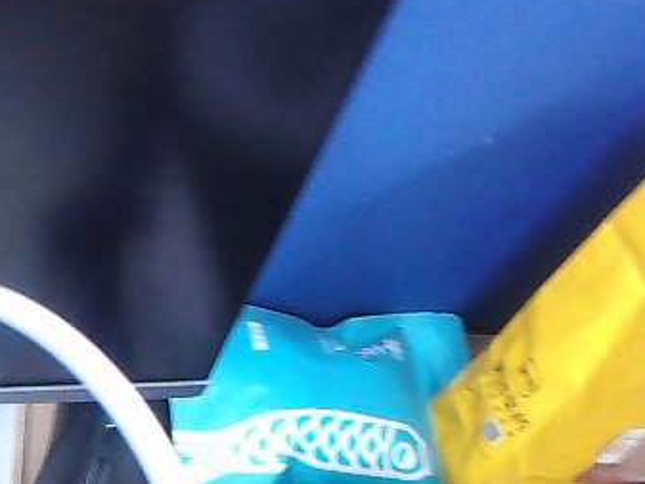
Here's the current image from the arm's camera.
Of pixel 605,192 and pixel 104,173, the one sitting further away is pixel 605,192.
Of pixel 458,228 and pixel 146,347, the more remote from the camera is pixel 458,228.
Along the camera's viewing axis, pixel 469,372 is 57.1 cm out.
